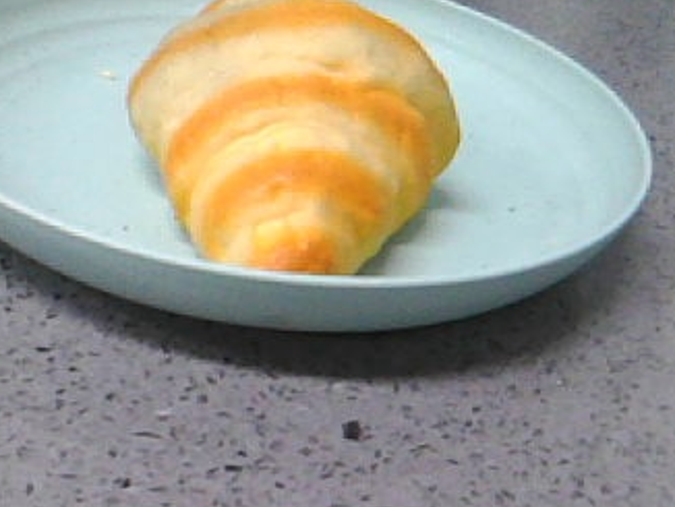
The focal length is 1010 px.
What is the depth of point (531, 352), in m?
0.24
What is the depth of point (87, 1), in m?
0.34
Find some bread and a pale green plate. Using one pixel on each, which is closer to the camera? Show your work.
Bread: pixel (290, 127), depth ≈ 23.0 cm
Pale green plate: pixel (13, 108), depth ≈ 29.3 cm
Compare the depths: 23.0 < 29.3
Closer to the camera: bread
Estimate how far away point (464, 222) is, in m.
0.28
